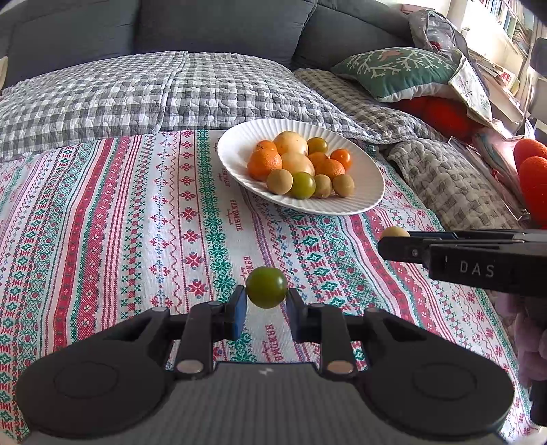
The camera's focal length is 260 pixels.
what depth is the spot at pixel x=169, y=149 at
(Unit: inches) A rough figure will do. The depth is 13 inches.
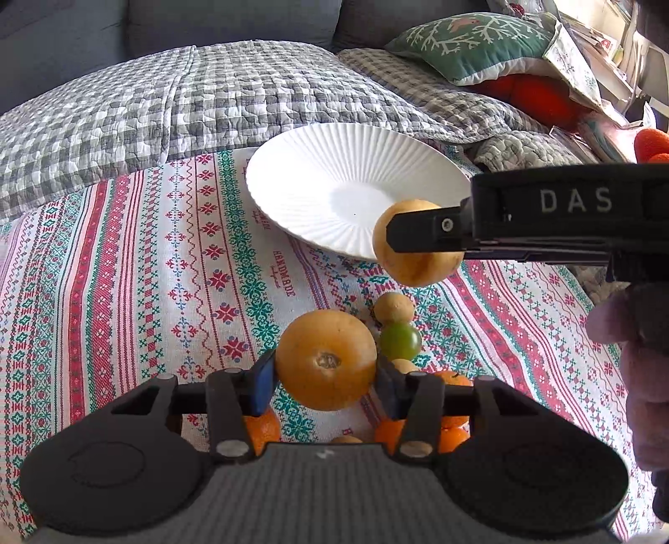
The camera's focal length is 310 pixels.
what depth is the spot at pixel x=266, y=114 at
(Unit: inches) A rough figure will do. The depth is 13 inches.
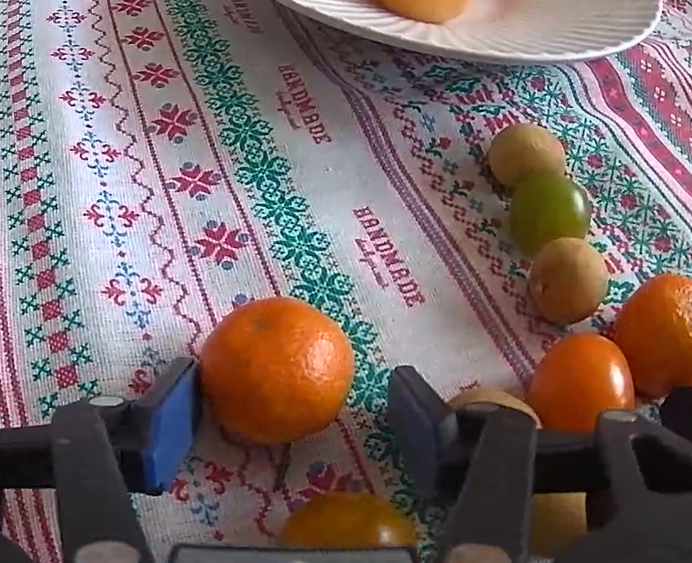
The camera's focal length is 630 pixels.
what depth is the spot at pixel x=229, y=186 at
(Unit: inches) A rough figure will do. The depth is 8 inches.
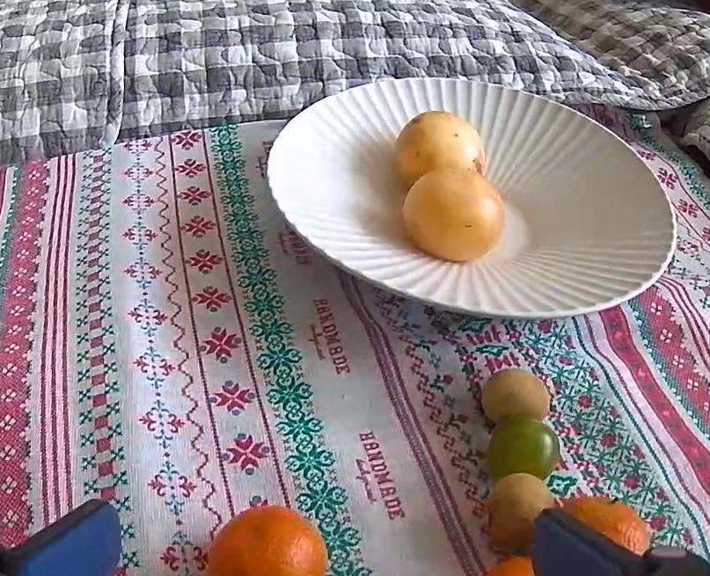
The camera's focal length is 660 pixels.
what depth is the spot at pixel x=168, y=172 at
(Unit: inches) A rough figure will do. The depth is 15 inches.
